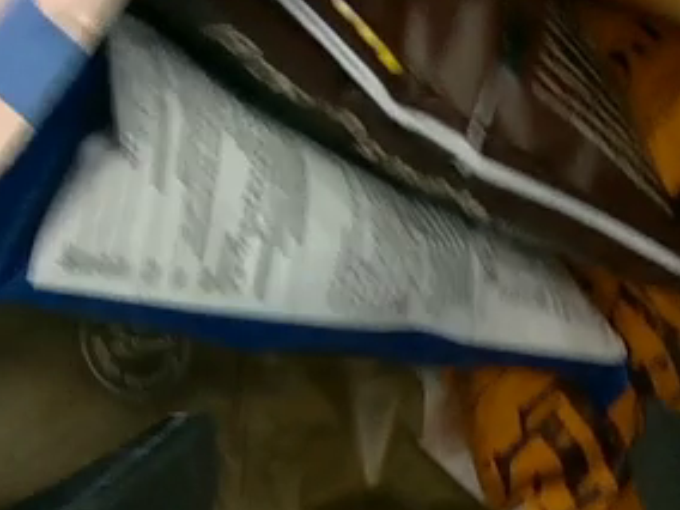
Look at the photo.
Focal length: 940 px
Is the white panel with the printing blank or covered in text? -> It is covered in blurred text.
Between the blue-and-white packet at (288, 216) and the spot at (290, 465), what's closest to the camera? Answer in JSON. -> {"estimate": "blue-and-white packet"}
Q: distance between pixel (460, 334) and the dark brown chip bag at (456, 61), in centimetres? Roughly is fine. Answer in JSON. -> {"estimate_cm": 6}
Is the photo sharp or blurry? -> Blurry
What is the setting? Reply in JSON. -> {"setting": "a close-up jumble of packets"}
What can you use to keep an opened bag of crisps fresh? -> A bag clip
